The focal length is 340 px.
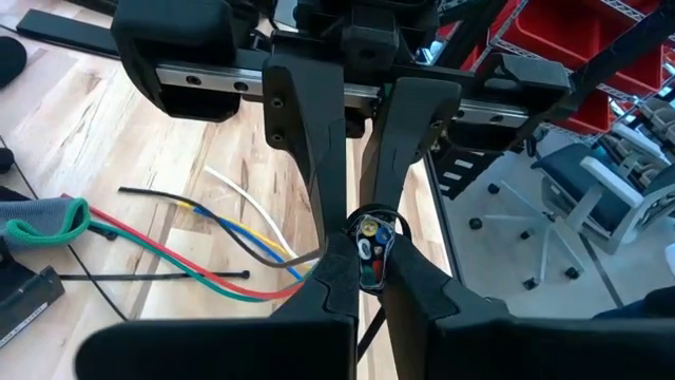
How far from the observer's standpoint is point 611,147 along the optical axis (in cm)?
207.9

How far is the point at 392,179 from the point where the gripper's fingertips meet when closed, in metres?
0.031

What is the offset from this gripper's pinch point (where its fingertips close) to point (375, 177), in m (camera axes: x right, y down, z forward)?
(0.003, -0.025, 0.017)

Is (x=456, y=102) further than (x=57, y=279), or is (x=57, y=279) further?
(x=57, y=279)

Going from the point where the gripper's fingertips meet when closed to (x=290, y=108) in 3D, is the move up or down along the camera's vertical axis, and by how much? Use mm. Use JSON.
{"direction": "up", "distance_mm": 55}

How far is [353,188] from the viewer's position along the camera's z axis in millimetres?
508

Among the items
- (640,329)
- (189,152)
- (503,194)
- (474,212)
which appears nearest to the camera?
(640,329)

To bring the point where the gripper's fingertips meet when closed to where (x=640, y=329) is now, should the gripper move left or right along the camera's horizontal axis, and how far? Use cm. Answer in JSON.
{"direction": "right", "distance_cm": 2.1}

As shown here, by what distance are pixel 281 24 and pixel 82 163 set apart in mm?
405

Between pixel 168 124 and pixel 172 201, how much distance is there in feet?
0.402

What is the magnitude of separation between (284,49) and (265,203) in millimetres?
307

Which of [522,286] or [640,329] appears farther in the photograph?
[522,286]

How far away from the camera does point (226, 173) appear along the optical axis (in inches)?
17.00

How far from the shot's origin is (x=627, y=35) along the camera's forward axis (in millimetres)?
627

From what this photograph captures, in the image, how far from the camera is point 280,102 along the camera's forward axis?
0.146 metres

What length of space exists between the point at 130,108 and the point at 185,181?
0.434 feet

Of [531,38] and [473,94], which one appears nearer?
[473,94]

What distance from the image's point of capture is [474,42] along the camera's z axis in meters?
0.554

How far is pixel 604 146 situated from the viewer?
2107 millimetres

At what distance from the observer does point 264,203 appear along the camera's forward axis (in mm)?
428

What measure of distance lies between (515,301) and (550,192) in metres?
0.537

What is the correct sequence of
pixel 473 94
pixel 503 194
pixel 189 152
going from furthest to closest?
pixel 503 194 > pixel 189 152 > pixel 473 94

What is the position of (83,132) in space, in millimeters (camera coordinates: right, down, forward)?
(-295, -70, 388)

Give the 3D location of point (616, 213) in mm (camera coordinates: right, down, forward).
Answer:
(1124, 83, 1374)

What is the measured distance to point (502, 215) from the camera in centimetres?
186.8

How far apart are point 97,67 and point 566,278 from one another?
7.268ft

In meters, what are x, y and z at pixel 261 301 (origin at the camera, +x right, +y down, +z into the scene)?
(-0.081, 0.111, 0.351)
